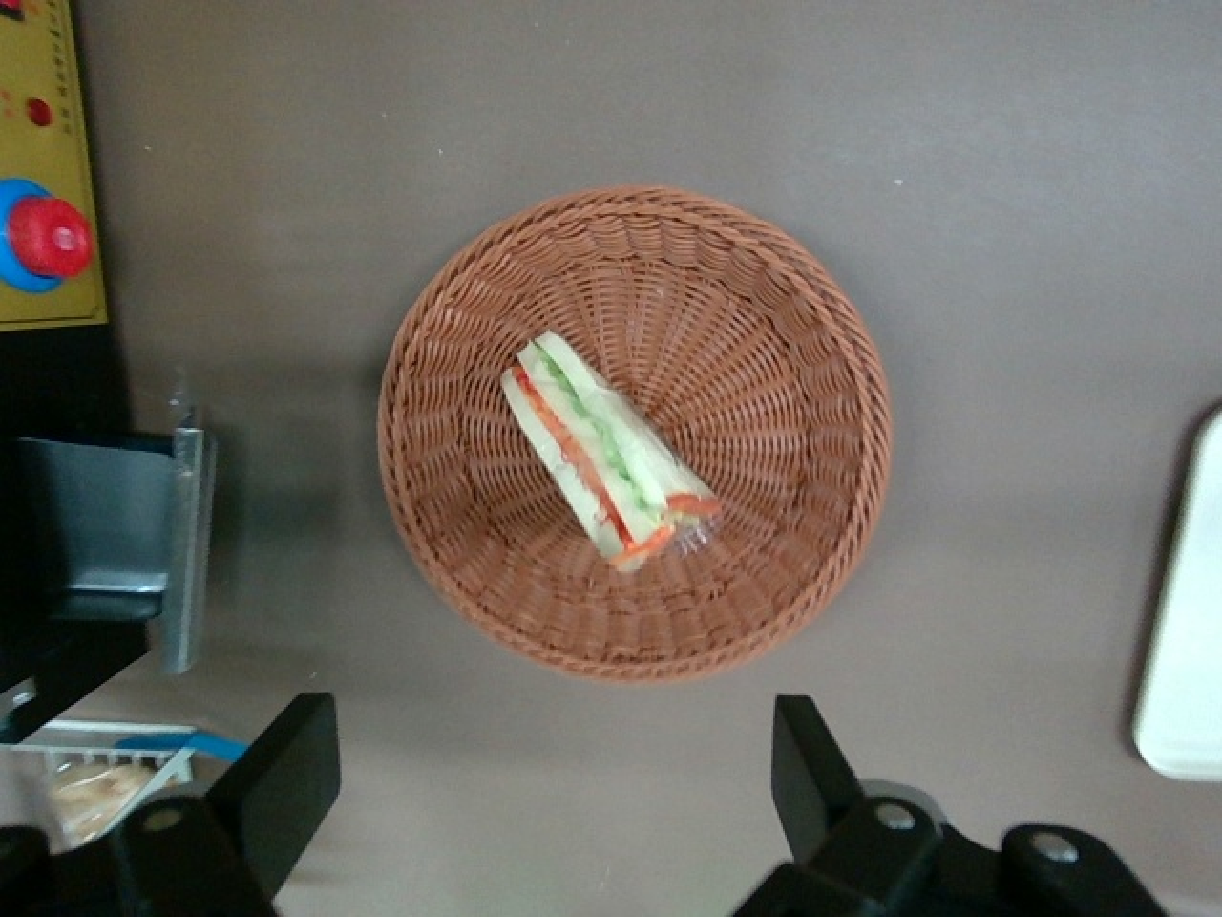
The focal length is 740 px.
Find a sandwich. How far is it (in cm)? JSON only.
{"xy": [608, 457], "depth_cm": 37.8}
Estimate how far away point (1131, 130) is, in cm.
40.6
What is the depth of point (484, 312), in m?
0.437
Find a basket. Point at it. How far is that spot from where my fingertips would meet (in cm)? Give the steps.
Where the fingertips would meet: pixel (561, 705), depth ≈ 16.3 cm
Basket: pixel (802, 365), depth ≈ 43.8 cm
Ahead = object depth − fingertip depth = 43.8 − 16.3 = 27.5 cm
Right of the fingertips ≈ 12.3 cm
Down from the fingertips ≈ -11.3 cm
Total distance = √(ahead² + right² + down²) = √(27.5² + 12.3² + (-11.3)²) = 32.2 cm
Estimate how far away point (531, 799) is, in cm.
56.6
